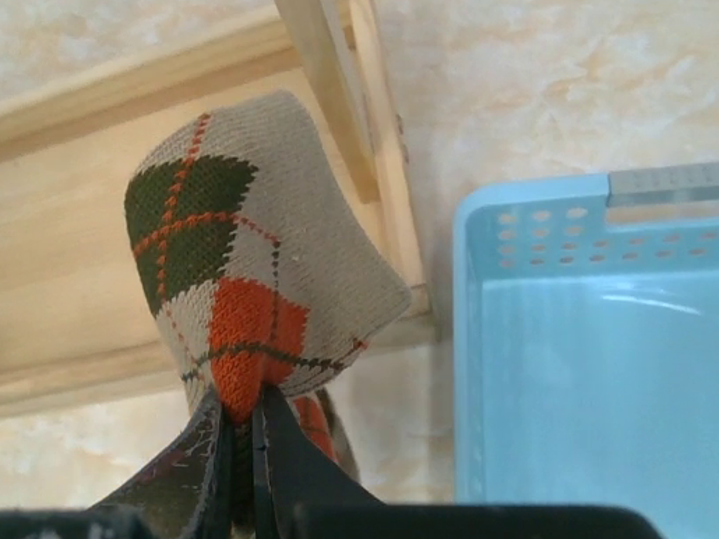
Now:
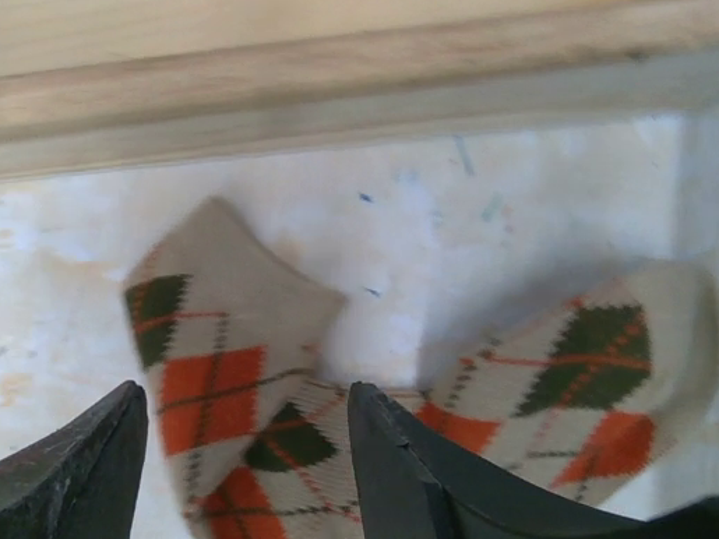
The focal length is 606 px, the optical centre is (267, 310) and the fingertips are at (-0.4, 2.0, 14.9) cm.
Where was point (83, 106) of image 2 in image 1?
[82, 376]
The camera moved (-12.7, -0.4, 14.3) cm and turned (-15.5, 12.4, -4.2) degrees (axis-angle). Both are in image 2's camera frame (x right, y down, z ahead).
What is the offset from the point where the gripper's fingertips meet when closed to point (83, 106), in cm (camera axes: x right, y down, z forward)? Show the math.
Match in image 1: (82, 376)
Lens distortion: small
With the camera's turn undone = (82, 376) rotated by (15.5, -12.4, 4.2) degrees = (-76, 188)
Disparity in x = -76 − 83 = -159 px
Pixels from centre = -76 − 267 = -343 px
Depth = (focal length × move right − pixels from centre × move ahead) ÷ disparity = (606 × (-12.7) − (-343) × 14.3) ÷ (-159) = (-7696.2 − (-4904.9)) ÷ (-159) = -2791.3 ÷ (-159) = 17.6 cm
Right of the camera = (x − centre x) × depth ÷ focal length = (83 − 267) × 17.6 ÷ 606 = -5.3 cm
Down from the camera = (y − centre y) × depth ÷ focal length = (106 − 310) × 17.6 ÷ 606 = -5.9 cm
Offset = (right, down, depth) − fingertips = (-5.3, -5.9, 17.6) − (-0.4, 2.0, 14.9) = (-4.9, -7.9, 2.7) cm
Between the fingers? no
